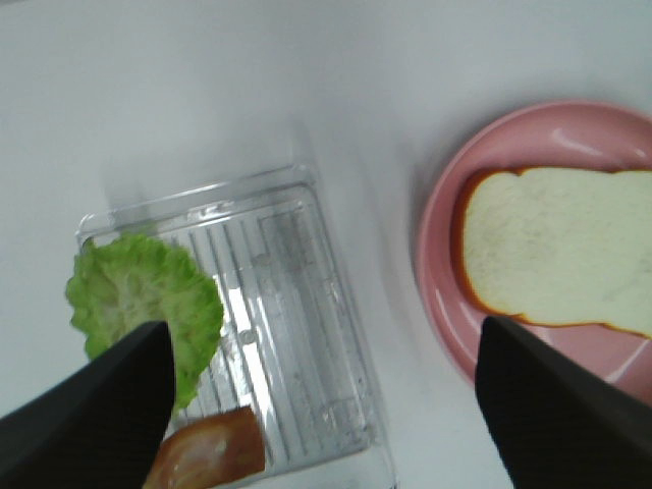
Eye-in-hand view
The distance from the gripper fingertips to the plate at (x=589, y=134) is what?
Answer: Around 28.6 cm, I'd say.
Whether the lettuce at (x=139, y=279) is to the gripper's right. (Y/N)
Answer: N
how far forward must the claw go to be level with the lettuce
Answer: About 17.0 cm, forward only.
